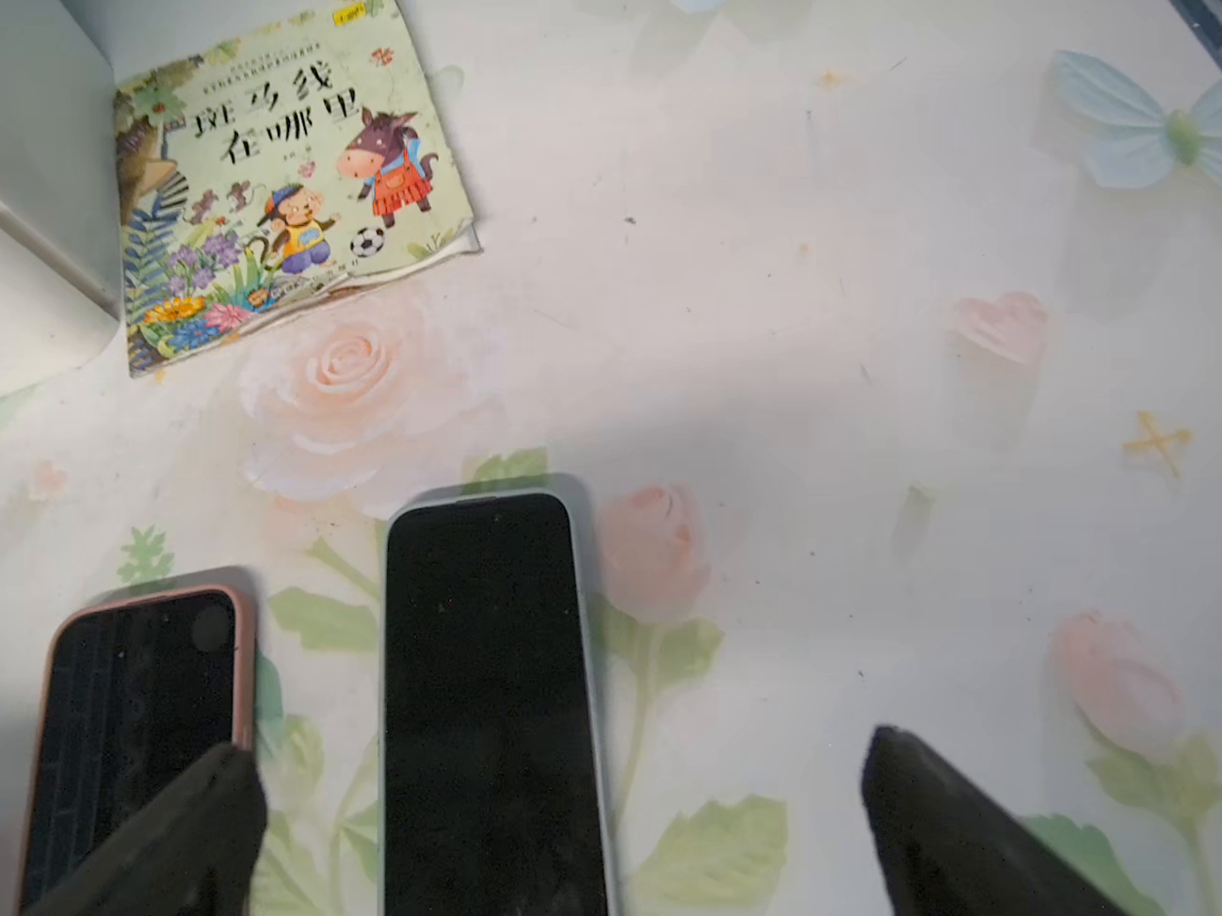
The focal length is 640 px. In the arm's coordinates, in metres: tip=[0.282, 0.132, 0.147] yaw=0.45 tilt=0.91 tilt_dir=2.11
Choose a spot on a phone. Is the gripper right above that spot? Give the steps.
Phone: at (490, 754)
Spot straight below the gripper: (590, 741)
Gap right in the picture ≈ -0.034 m
Gap up in the picture ≈ -0.004 m
Picture right, in the arm's axes = (cos(yaw), sin(yaw)) = (cos(0.45), sin(0.45)) = (0.900, 0.435)
Picture up, in the arm's axes = (-sin(yaw), cos(yaw)) = (-0.435, 0.900)
Move = gap right * picture right + gap up * picture up = -0.034 * (0.900, 0.435) + (-0.004) * (-0.435, 0.900) = (-0.029, -0.018) m
Target = tip + move = (0.282, 0.132) + (-0.029, -0.018) = (0.253, 0.114) m
Length of the move = sqrt((-0.029)^2 + (-0.018)^2) = 0.034 m
Lined up (within 0.02 m)? 0.034 >= 0.02, so no
